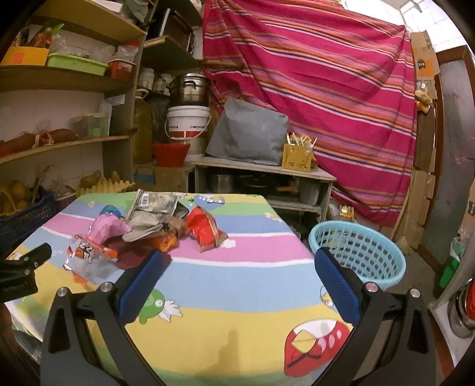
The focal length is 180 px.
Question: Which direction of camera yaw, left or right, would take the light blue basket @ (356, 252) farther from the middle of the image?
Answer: left

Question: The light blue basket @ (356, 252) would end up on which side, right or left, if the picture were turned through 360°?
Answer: right

